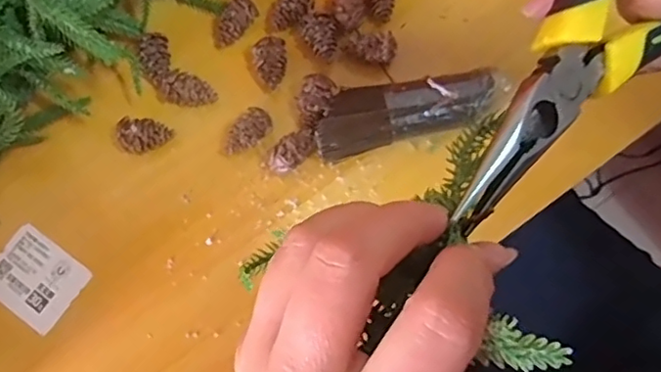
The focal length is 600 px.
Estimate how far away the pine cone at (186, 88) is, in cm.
39.9
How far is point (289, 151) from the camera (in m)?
0.38
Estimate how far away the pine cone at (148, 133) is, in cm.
39.1
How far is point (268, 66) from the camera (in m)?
0.39
